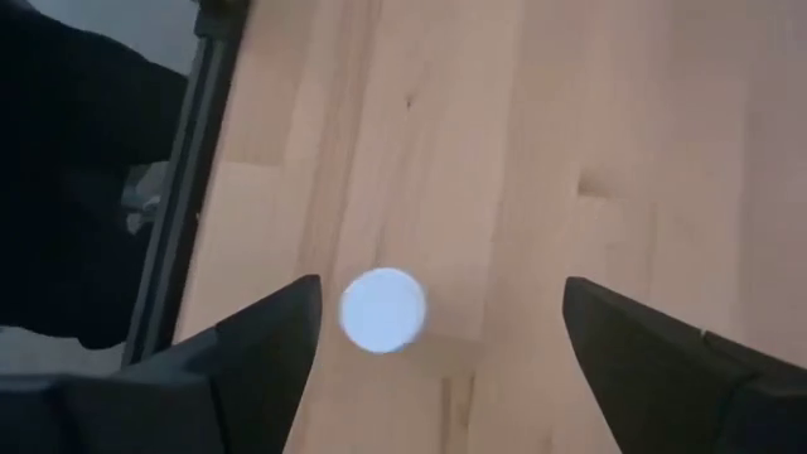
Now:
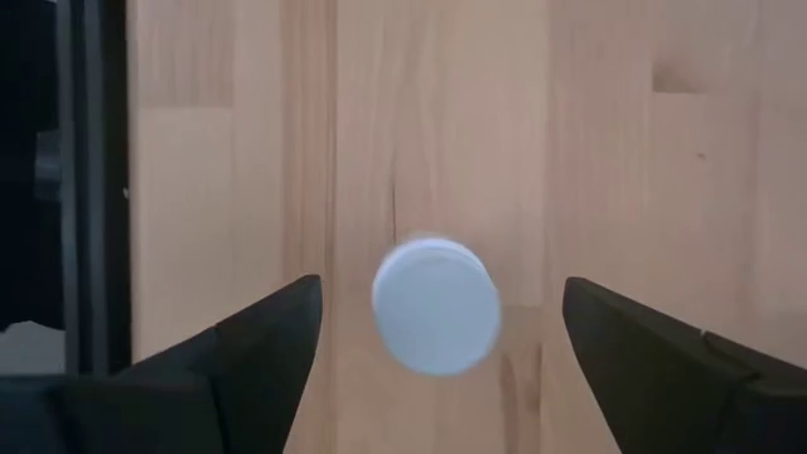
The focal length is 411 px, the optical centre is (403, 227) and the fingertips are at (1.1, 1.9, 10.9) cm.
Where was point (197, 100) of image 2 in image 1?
[258, 160]
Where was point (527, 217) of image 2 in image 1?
[475, 271]
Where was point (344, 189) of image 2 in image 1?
[345, 238]
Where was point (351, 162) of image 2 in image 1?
[352, 219]
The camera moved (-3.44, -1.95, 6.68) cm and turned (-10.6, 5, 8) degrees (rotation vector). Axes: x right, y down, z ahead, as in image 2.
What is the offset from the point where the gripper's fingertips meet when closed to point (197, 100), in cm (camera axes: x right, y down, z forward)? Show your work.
In image 1: (258, 160)
Lens distortion: small
Without the rotation = (258, 160) rotated by (10.6, -5, -8) degrees = (194, 100)
Disparity in x = 194 − 197 = -3 px, too small to triangulate
Depth ≈ 18.6 cm
Right of the camera = (x − centre x) × depth / focal length = (197 − 403) × 18.6 / 411 = -9.3 cm
Down from the camera = (y − centre y) × depth / focal length = (100 − 227) × 18.6 / 411 = -5.7 cm
From the fingertips = (right, down, depth) − fingertips = (-9.3, -5.7, 18.6) − (1.1, 1.9, 10.9) = (-10.4, -7.6, 7.7) cm
Between the fingers? no
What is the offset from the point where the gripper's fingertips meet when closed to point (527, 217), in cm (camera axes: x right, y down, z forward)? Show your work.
In image 1: (475, 271)
Lens distortion: small
Without the rotation = (475, 271) rotated by (10.6, -5, -8) degrees = (439, 187)
Disparity in x = 439 − 527 = -88 px
Pixels from centre = 439 − 403 = 36 px
Depth = (focal length × move right − pixels from centre × move ahead) / disparity = (411 × (-3.44) − 36 × 6.68) / (-88) = (-1413.84 − 240.48) / (-88) = -1654.32 / (-88) = 18.8 cm
Right of the camera = (x − centre x) × depth / focal length = (527 − 403) × 18.8 / 411 = 5.7 cm
Down from the camera = (y − centre y) × depth / focal length = (217 − 227) × 18.8 / 411 = -0.5 cm
From the fingertips = (right, down, depth) − fingertips = (5.7, -0.5, 18.8) − (1.1, 1.9, 10.9) = (4.6, -2.4, 7.9) cm
Between the fingers? no
